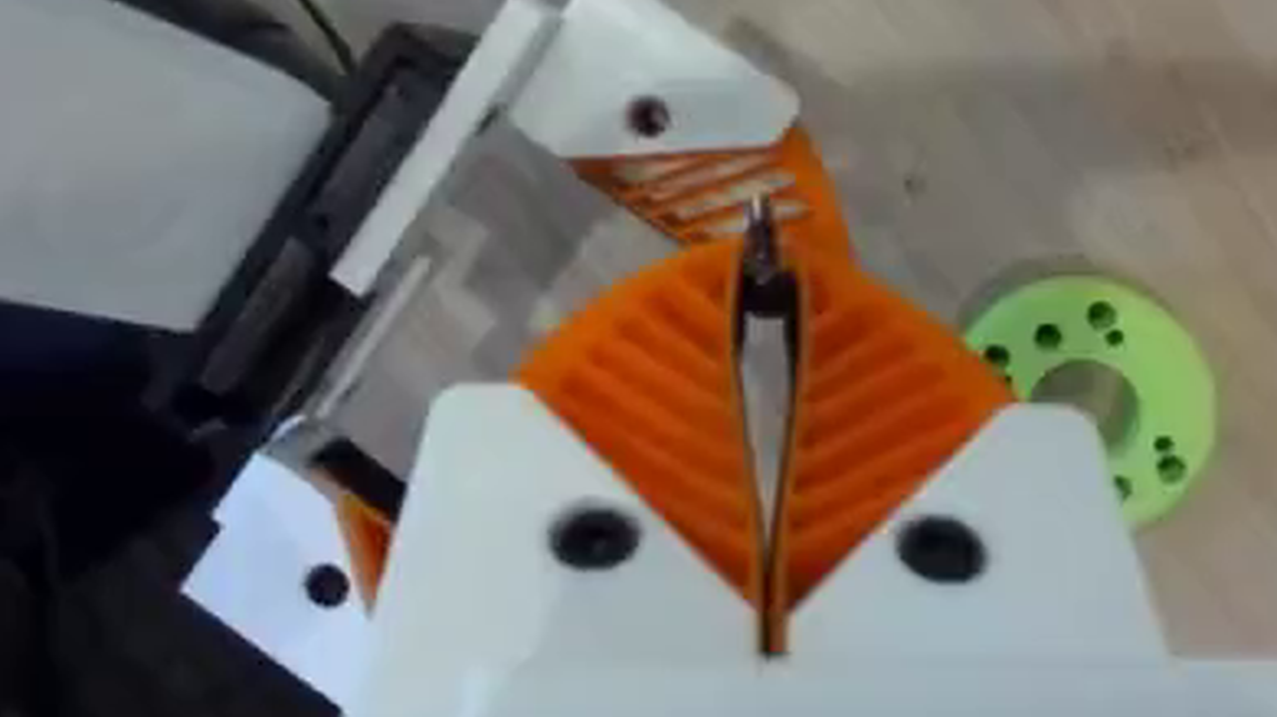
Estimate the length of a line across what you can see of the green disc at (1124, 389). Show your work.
Actual size ~ 8.7 cm
Opposite edges: (1029, 283), (1200, 473)
Size in pixels = sqrt((1200 - 1029)**2 + (473 - 283)**2) = 256 px
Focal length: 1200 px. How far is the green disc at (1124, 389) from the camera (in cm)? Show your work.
Depth = focal length * actual size / size in pixels = 1200 * 8.7 / 256 = 40.8 cm
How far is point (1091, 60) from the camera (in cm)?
41.4
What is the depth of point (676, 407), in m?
0.149
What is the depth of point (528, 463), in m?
0.132
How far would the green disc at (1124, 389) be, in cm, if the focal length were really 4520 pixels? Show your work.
Depth = focal length * actual size / size in pixels = 4520 * 8.7 / 256 = 153.6 cm
